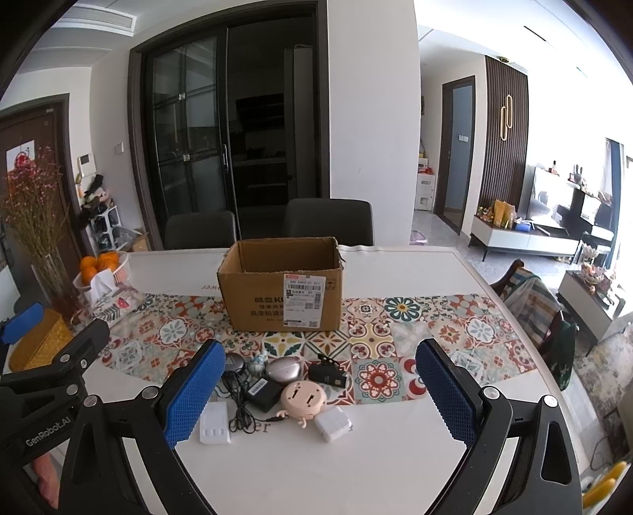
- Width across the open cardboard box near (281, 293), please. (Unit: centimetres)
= 23.7
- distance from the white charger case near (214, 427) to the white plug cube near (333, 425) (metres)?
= 0.189
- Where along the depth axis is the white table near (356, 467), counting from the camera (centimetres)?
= 27.0
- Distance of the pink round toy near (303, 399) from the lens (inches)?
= 13.5
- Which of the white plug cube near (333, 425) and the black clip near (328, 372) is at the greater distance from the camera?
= black clip
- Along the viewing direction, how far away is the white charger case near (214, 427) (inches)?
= 12.0
